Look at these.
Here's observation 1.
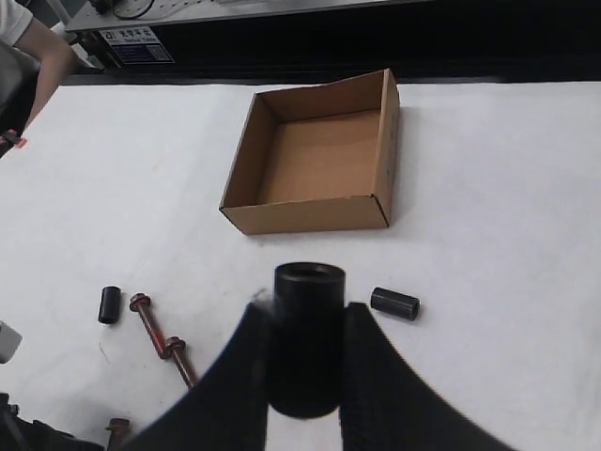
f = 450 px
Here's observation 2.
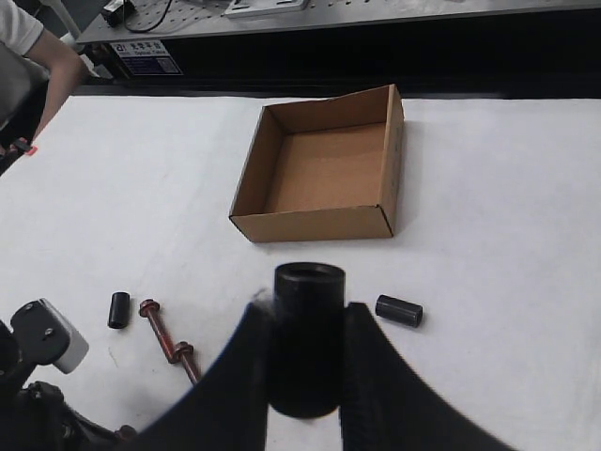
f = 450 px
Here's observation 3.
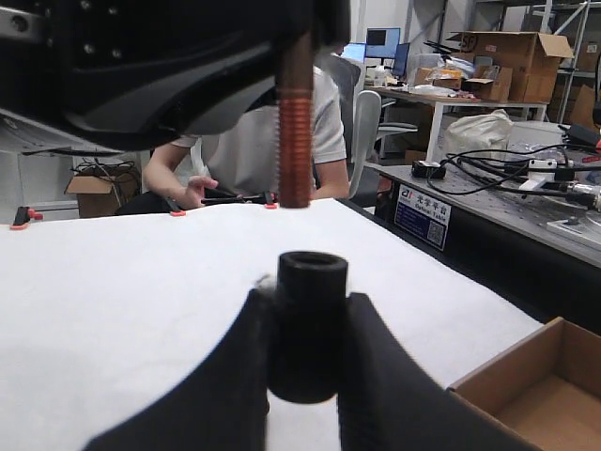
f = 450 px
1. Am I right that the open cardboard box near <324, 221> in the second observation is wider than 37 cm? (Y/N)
N
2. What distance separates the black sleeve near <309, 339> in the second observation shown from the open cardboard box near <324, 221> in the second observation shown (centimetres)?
about 29.9 cm
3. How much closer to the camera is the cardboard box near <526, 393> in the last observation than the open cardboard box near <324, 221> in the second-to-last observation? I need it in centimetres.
6.1 cm
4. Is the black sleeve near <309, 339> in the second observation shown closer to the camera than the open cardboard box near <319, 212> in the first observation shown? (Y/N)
Y
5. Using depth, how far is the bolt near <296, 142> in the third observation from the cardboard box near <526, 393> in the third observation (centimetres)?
about 32.5 cm
